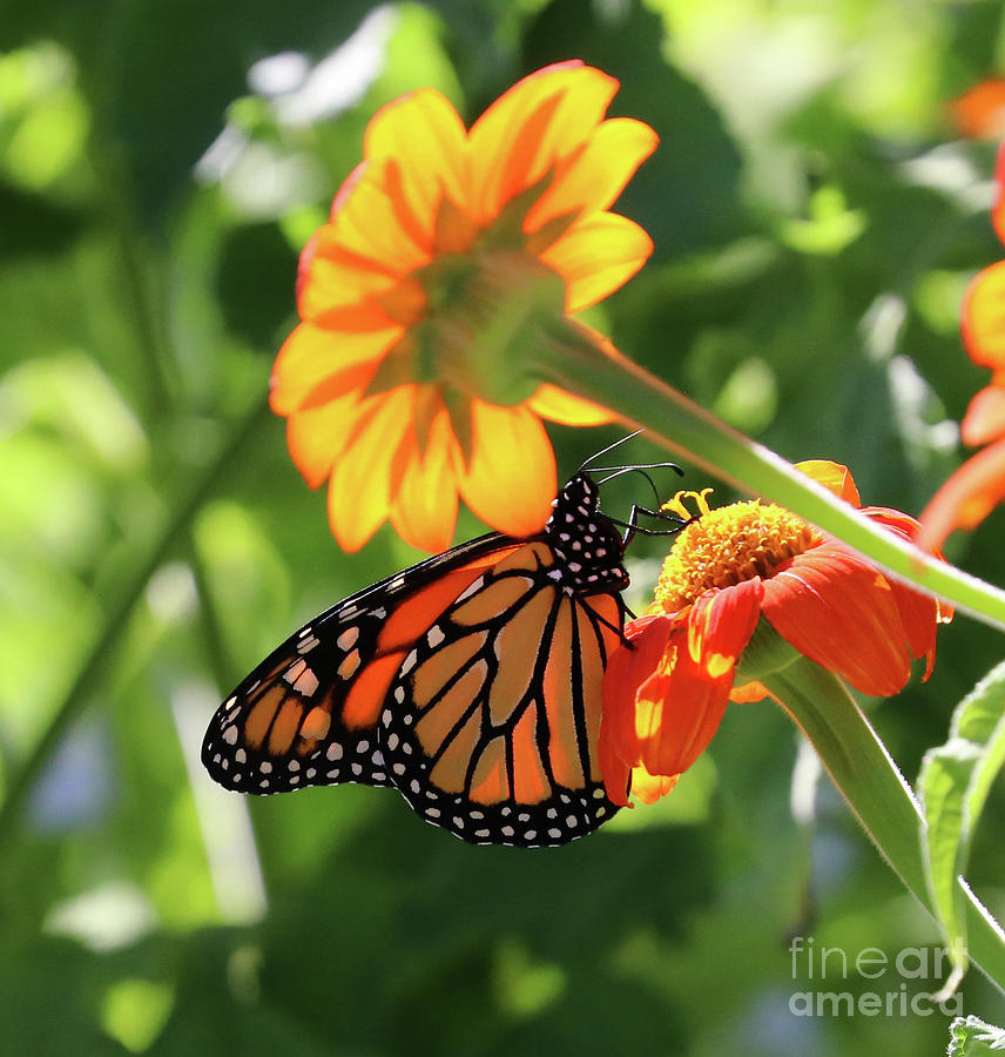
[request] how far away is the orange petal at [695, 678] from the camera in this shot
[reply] 21.3 centimetres
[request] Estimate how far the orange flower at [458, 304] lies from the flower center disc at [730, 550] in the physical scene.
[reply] 4.1 centimetres
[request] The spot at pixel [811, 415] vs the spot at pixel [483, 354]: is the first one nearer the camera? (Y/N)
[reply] N
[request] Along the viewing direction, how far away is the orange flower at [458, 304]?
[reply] 21.5 centimetres
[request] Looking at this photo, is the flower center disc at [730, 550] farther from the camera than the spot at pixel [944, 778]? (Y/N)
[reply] Y
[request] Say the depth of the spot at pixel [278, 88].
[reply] 31.7 centimetres
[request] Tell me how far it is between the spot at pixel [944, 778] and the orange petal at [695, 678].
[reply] 3.4 centimetres
